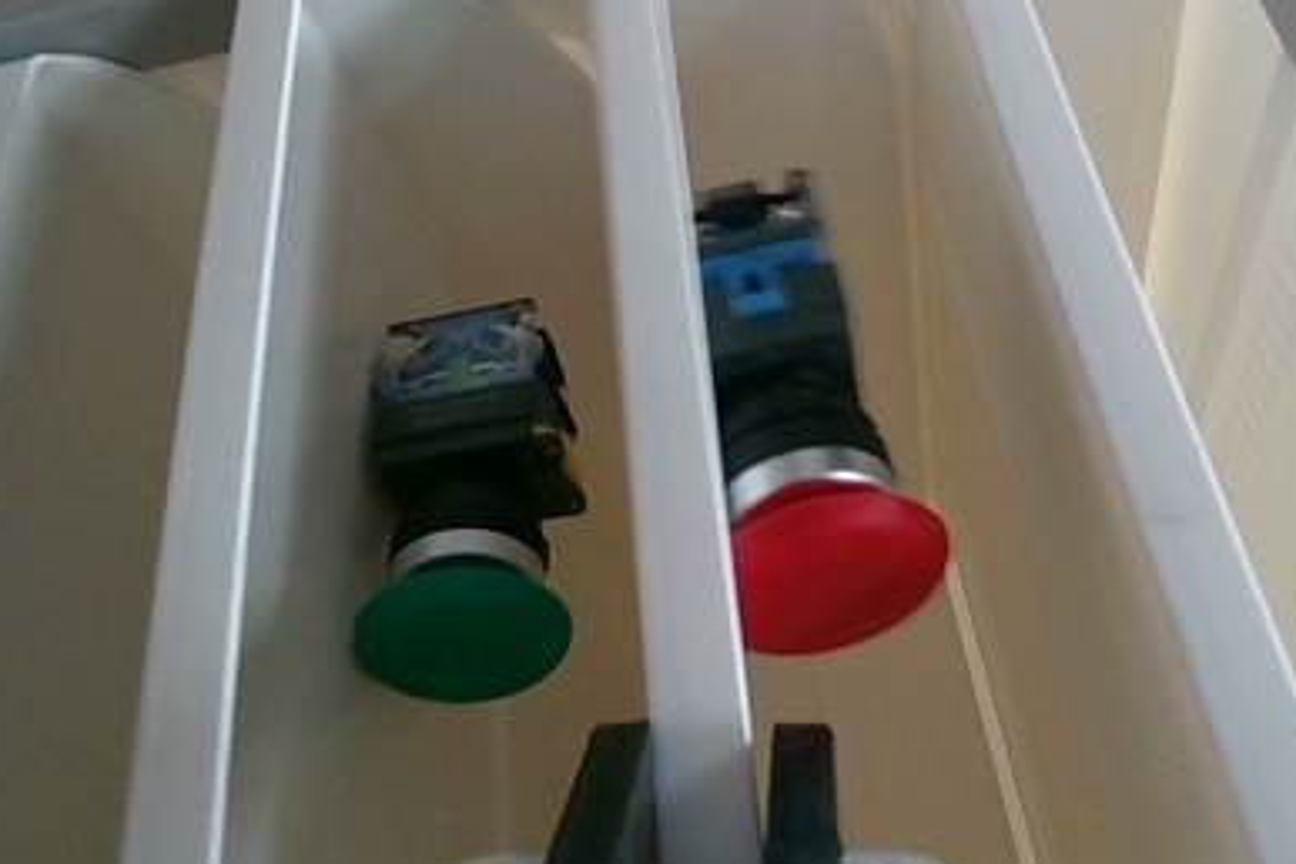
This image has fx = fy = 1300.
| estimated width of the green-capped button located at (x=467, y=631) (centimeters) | 3.8 |
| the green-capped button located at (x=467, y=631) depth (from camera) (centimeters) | 23.7 |
